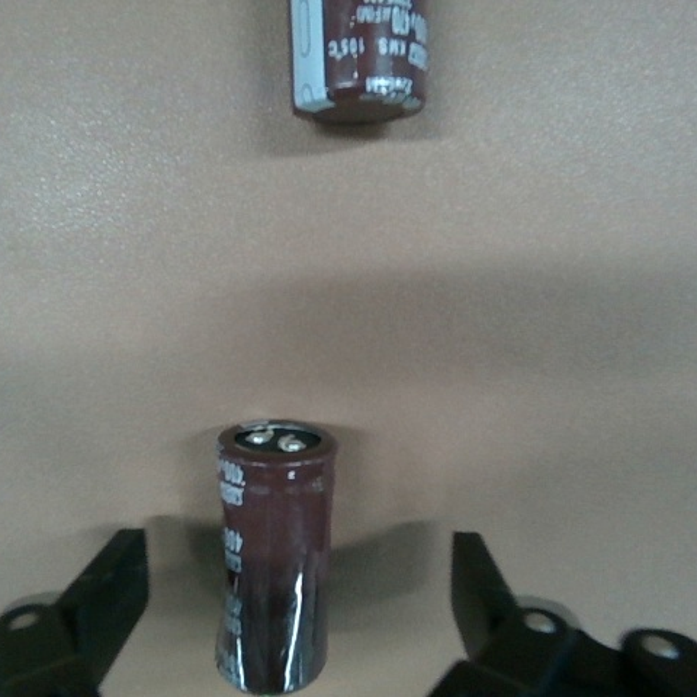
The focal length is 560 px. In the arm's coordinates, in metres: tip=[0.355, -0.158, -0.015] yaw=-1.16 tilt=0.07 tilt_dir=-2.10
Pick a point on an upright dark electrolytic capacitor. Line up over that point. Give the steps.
Upright dark electrolytic capacitor: at (275, 552)
Spot straight below the gripper: (298, 567)
Error right in the image ≈ -0.004 m
Error up in the image ≈ 0.021 m
Image right, in the arm's axes = (cos(yaw), sin(yaw)) = (cos(-1.16), sin(-1.16)) = (0.399, -0.917)
Image up, in the arm's axes = (-sin(yaw), cos(yaw)) = (0.917, 0.399)
Move = error right × image right + error up × image up = -0.004 × (0.399, -0.917) + 0.021 × (0.917, 0.399) = (0.018, 0.012) m
Target = tip + move = (0.355, -0.158) + (0.018, 0.012) = (0.373, -0.146) m
Length of the move = √(0.018² + 0.012²) = 0.022 m
Lined up to begin with (within 0.02 m)? 0.022 ≥ 0.02, so no
